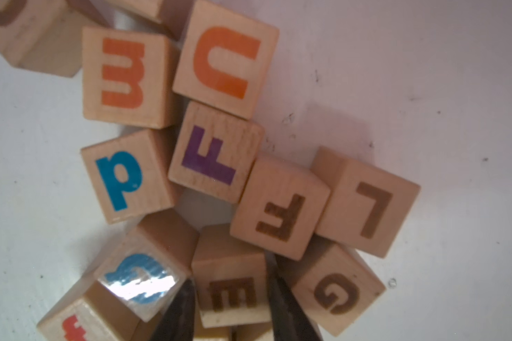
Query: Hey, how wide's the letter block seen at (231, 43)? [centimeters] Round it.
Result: ~3 centimeters
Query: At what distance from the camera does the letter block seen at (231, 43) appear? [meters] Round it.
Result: ~0.08 meters
